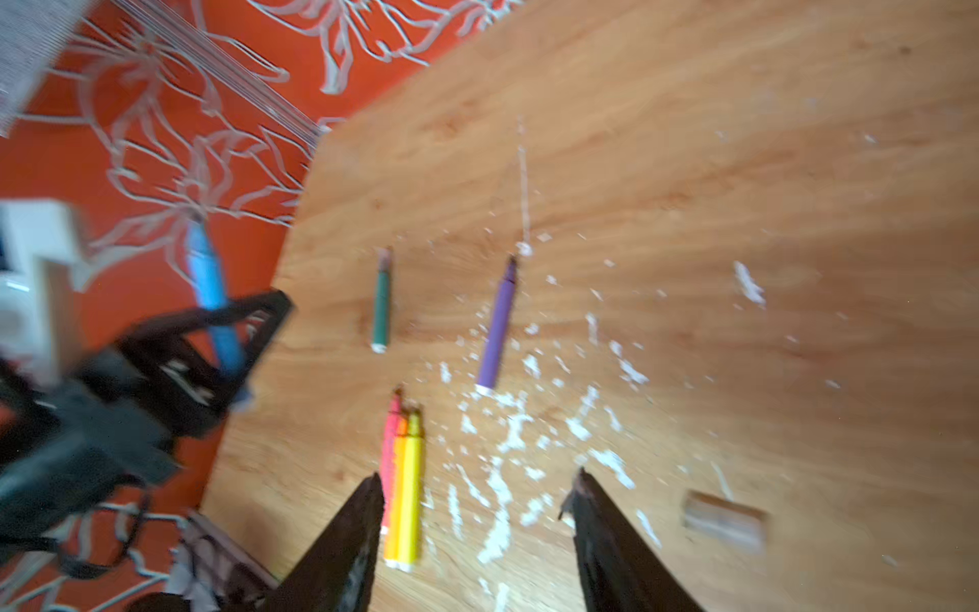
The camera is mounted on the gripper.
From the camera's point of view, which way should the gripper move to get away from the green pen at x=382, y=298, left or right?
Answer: right
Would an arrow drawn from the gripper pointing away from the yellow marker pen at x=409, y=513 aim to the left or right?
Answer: right
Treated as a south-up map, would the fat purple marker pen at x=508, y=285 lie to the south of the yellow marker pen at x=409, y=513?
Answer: yes
